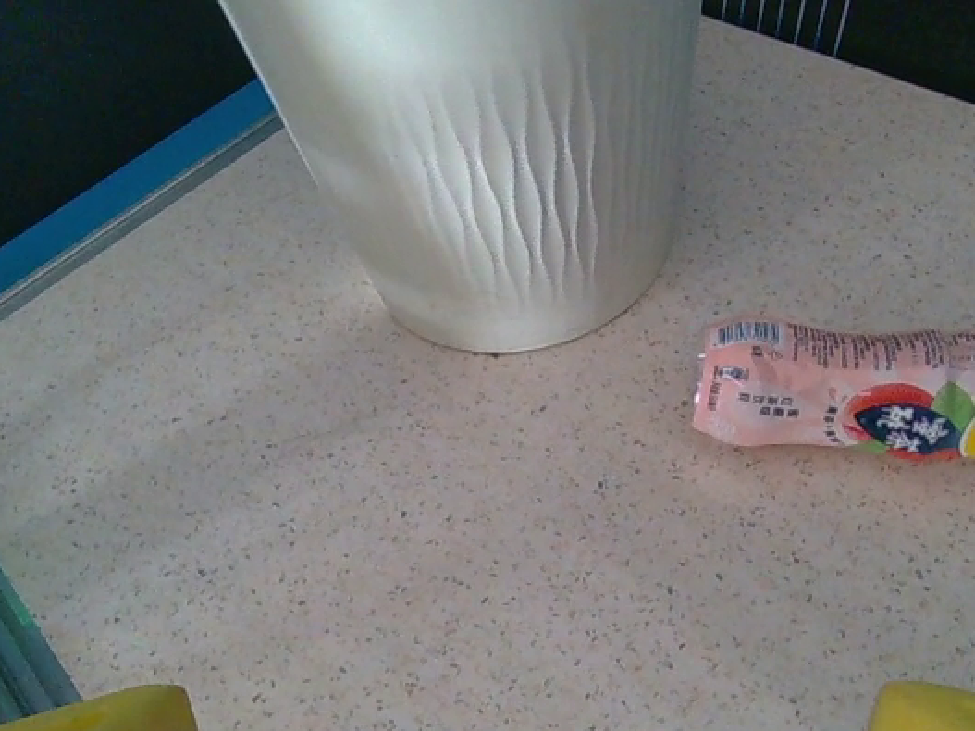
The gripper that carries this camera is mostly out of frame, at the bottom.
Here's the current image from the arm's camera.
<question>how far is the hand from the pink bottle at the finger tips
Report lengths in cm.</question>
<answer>32.3 centimeters</answer>
